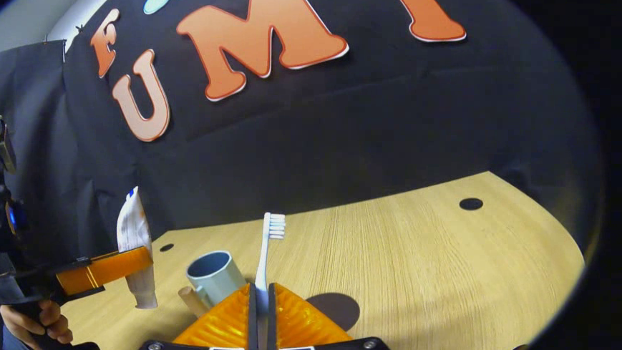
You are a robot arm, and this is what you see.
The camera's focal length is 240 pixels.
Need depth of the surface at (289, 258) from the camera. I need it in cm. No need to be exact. 39
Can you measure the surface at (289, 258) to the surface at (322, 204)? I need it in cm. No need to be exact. 22
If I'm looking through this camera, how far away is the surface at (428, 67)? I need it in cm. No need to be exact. 39
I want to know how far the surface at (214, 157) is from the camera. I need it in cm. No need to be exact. 58
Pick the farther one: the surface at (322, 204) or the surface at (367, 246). surface at (322, 204)
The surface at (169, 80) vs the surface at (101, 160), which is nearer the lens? surface at (169, 80)
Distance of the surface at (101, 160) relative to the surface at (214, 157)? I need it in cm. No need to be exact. 57
